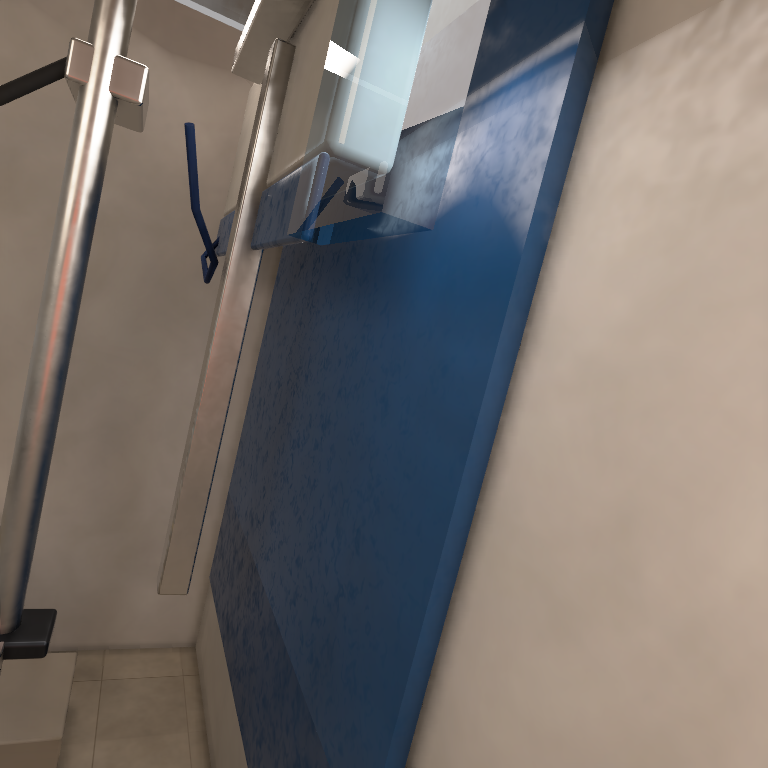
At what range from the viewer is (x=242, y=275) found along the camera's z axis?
135.6 cm

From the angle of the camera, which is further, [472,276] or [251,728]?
[251,728]

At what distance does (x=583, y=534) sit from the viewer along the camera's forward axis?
25.69 inches

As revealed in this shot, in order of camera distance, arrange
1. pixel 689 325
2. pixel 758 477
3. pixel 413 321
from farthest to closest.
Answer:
1. pixel 413 321
2. pixel 689 325
3. pixel 758 477

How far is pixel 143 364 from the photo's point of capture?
2.25 m

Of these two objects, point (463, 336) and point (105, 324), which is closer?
point (463, 336)

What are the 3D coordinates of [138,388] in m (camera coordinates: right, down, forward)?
(-1.029, 0.019, 2.257)

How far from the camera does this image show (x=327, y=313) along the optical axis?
60.61 inches

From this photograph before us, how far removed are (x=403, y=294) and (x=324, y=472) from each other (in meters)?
0.50

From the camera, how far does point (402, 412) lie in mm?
1027

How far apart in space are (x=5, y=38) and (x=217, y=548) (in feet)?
6.71

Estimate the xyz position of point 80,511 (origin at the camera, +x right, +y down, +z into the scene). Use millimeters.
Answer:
(-1274, 535, 2260)

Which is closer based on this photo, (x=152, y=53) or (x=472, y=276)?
(x=472, y=276)

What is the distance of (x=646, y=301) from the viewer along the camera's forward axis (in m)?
0.63

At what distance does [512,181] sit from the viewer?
0.84 metres

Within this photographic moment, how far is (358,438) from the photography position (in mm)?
1190

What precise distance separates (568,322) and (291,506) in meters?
1.03

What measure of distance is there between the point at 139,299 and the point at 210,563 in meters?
1.25

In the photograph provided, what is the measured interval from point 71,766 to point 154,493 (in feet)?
3.21

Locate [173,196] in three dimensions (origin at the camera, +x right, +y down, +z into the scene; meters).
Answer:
(-0.849, -0.756, 2.171)

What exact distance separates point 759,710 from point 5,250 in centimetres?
242.3

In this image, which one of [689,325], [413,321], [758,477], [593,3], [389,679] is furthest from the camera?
[413,321]

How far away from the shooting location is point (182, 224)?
2.20 metres
